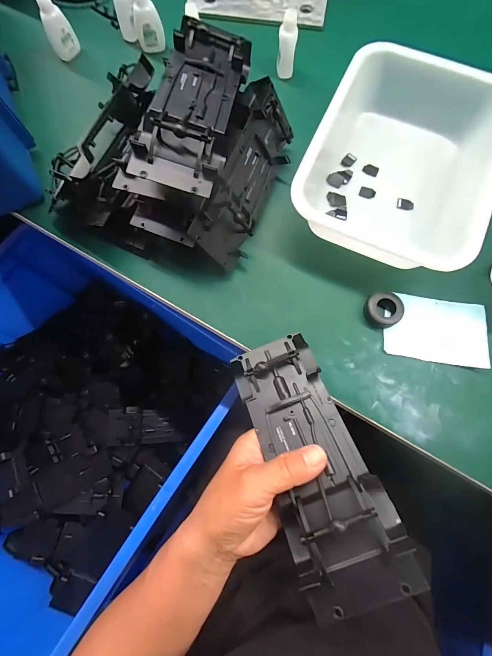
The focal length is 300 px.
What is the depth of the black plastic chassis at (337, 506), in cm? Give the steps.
Opposite edges: (273, 341), (374, 610)
True size ≈ 22.3 cm
Size in the image = √((374 − 273)² + (610 − 341)²) = 287 px
Depth = focal length × true size / size in the image = 300 × 22.3 / 287 = 23.3 cm
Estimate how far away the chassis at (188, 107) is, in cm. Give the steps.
Opposite edges: (217, 28), (164, 185)
True size ≈ 15.7 cm
Size in the image = √((217 − 164)² + (185 − 28)²) = 166 px
Depth = focal length × true size / size in the image = 300 × 15.7 / 166 = 28.4 cm
